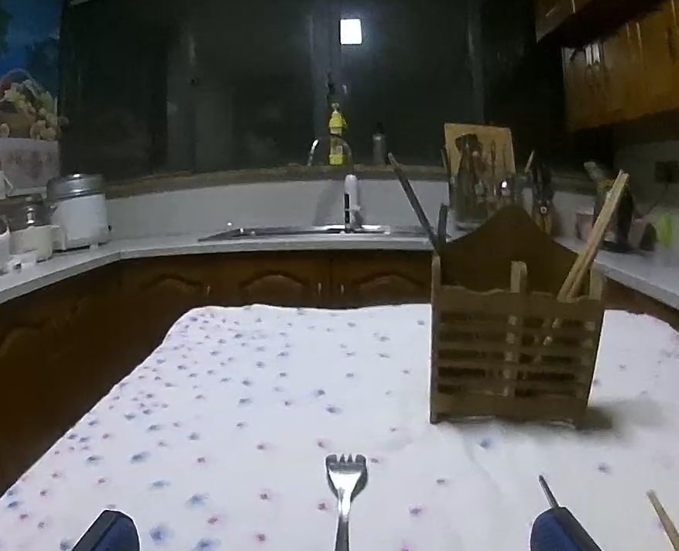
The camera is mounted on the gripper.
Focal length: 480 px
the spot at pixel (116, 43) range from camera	2.2 m.
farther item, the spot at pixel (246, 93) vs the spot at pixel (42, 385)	The spot at pixel (246, 93).
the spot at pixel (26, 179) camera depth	2.0 m.
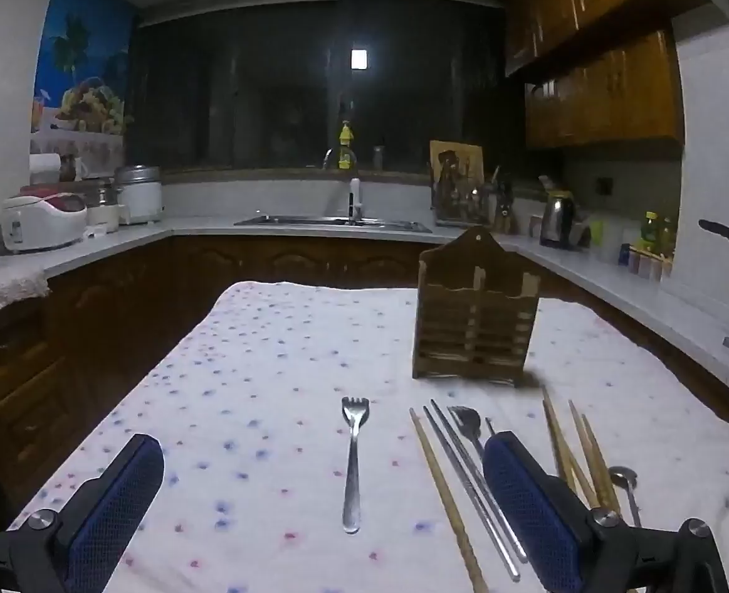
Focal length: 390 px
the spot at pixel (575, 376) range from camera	0.5 m.
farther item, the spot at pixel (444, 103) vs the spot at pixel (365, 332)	The spot at pixel (444, 103).
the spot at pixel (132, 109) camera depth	2.0 m.
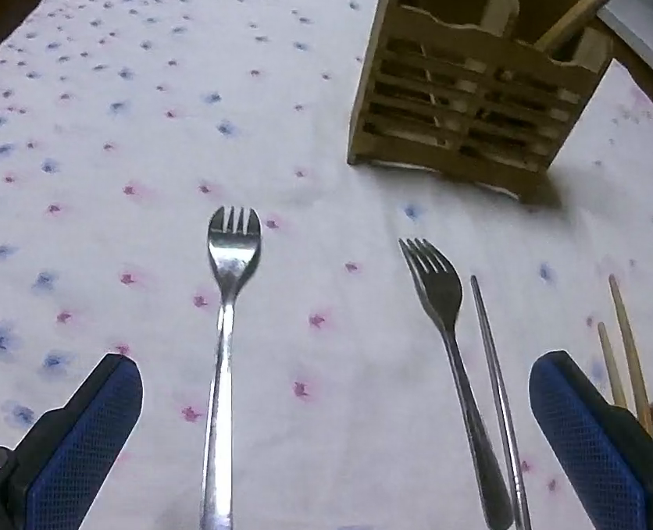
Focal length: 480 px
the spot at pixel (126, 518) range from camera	0.2 m.
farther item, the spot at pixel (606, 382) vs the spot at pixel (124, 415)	The spot at pixel (606, 382).
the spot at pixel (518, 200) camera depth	0.4 m.
